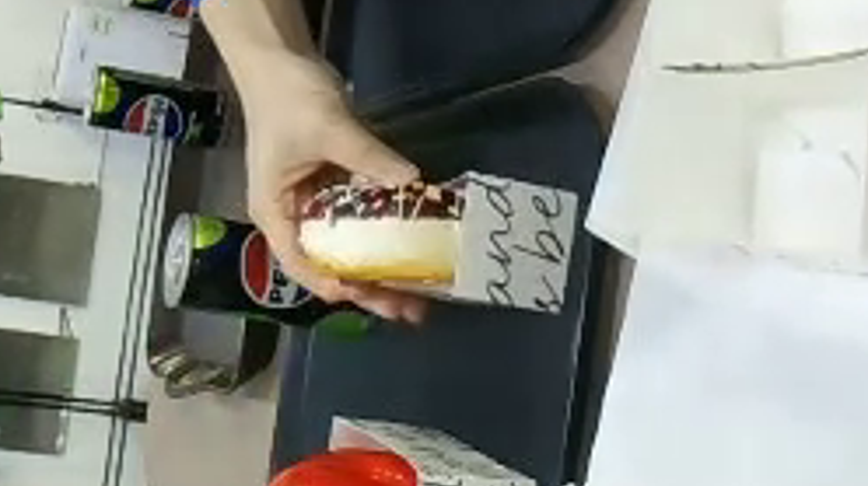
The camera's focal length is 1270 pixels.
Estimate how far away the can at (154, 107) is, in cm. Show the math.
Real size ≈ 11.2 cm
Opposite edges: (91, 95), (221, 121)
Size in the image = √((221 − 91)² + (121 − 95)²) = 133 px
Depth = focal length × real size ÷ size in the image = 1270 × 11.2 ÷ 133 = 106.9 cm
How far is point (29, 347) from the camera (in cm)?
365.4
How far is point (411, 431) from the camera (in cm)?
62.0
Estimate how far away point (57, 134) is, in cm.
364.4
